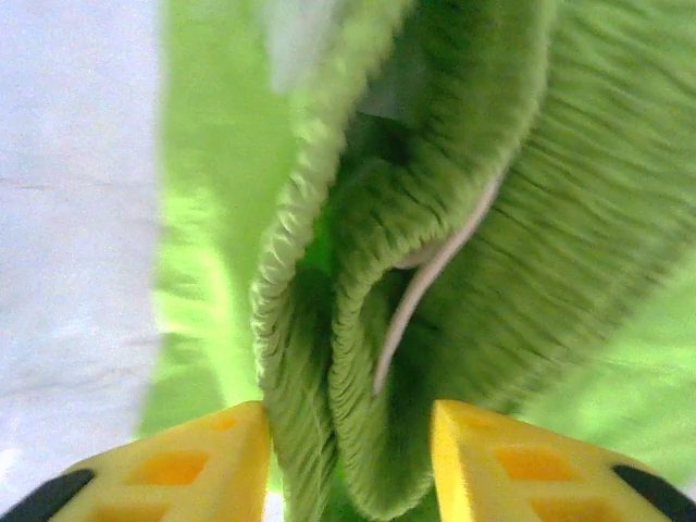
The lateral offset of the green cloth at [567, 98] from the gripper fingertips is 9cm to the right.
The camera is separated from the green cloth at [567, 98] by 17cm.
